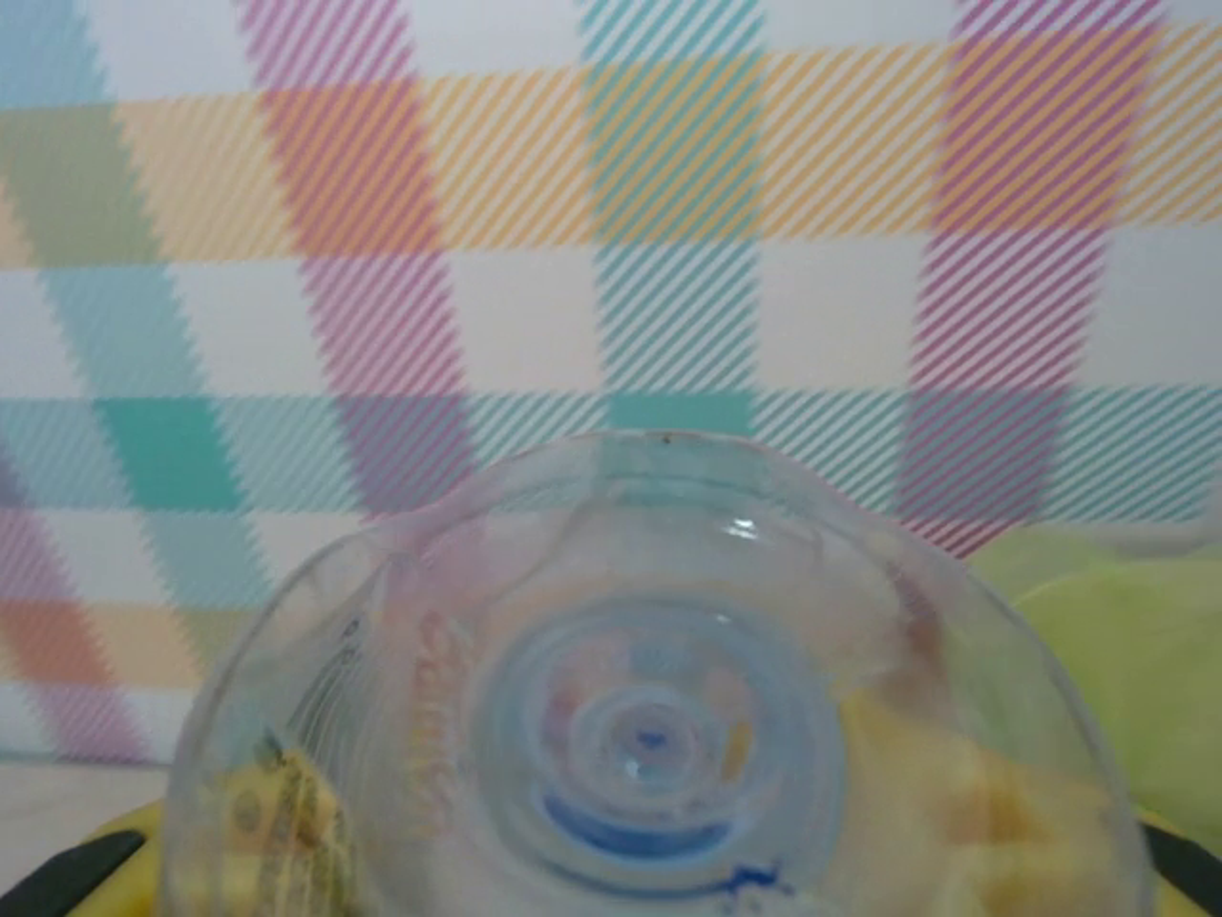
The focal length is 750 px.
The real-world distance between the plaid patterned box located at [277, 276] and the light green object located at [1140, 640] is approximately 49.1 cm.
